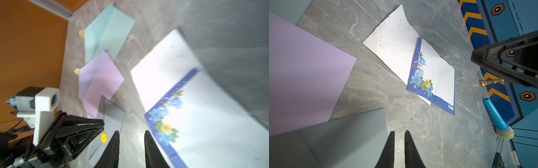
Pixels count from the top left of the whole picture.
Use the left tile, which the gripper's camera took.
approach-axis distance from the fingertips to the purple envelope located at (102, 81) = 0.223 meters
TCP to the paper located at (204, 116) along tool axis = 0.045 meters
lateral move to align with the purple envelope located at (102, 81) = left: 0.103 meters
